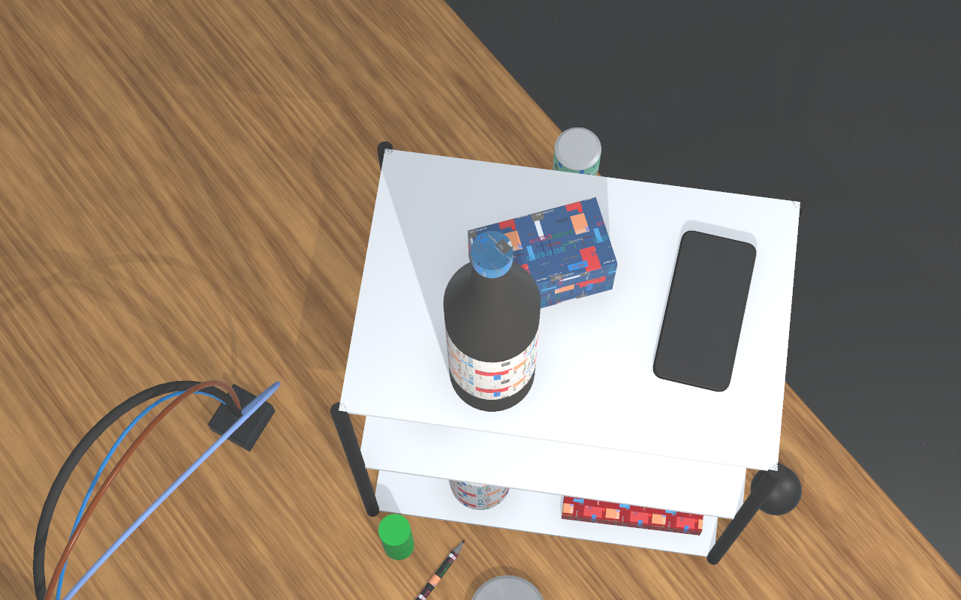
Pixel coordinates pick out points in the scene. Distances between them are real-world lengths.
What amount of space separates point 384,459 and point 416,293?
0.240 meters

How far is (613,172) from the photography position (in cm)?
292.5

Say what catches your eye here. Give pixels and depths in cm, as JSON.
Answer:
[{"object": "cylinder", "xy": [396, 536], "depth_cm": 174.5}, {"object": "phone", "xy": [705, 311], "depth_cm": 145.4}]

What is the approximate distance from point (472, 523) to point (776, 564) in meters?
0.343

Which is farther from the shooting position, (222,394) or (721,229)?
(222,394)

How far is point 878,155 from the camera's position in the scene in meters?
2.932

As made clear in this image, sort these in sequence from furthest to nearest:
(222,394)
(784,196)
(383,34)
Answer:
(784,196), (383,34), (222,394)

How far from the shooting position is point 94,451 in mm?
1869

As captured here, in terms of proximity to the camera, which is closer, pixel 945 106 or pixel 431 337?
pixel 431 337

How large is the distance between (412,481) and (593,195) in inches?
19.56

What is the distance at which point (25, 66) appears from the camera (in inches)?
79.92

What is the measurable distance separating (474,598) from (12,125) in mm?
816

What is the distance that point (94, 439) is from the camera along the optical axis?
1.539 metres

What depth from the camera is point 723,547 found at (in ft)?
5.653

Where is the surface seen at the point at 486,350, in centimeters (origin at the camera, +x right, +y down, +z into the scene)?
(0.5, 3.9, 126.2)

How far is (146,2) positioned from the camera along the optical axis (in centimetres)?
205.8

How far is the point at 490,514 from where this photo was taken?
183.7 cm

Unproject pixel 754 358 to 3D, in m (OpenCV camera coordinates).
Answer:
(0.243, 0.052, 1.448)
